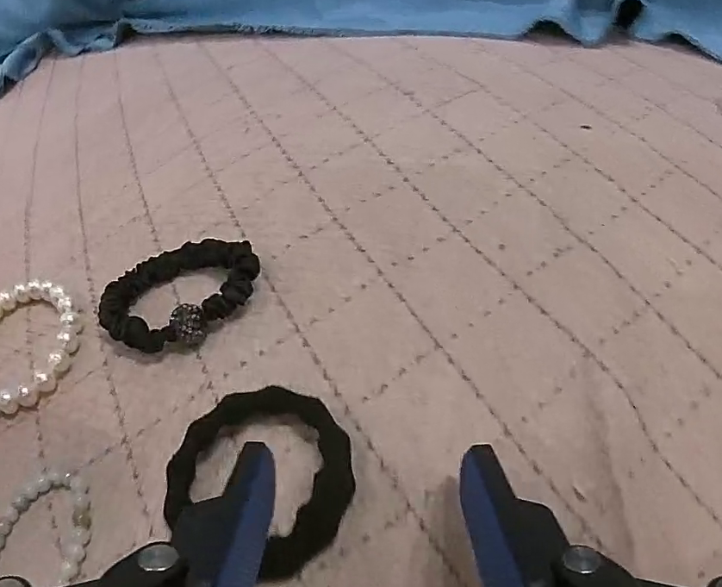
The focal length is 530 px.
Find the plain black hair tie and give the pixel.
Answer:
(335, 468)

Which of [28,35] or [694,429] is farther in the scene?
[28,35]

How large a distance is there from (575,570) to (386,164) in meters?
0.179

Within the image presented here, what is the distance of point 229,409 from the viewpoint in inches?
5.89

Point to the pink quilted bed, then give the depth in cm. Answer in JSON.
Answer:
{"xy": [548, 259], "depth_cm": 17.2}

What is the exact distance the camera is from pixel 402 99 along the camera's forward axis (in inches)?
9.94

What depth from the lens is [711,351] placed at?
138mm

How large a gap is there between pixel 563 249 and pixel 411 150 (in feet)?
0.271

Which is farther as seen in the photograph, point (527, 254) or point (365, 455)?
point (527, 254)

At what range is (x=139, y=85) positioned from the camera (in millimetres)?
330

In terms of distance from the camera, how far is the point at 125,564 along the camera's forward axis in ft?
0.236

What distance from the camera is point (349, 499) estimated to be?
0.421 feet

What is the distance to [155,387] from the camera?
0.163 meters

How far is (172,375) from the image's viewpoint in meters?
0.166

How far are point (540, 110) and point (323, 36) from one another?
168 millimetres

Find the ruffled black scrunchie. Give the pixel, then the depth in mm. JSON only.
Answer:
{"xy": [180, 306], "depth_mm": 173}

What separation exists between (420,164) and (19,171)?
25.9 centimetres

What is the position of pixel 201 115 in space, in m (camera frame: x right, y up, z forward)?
(-0.090, 0.101, 0.277)

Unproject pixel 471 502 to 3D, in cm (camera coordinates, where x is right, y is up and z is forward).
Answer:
(2.4, -4.5, 10.7)
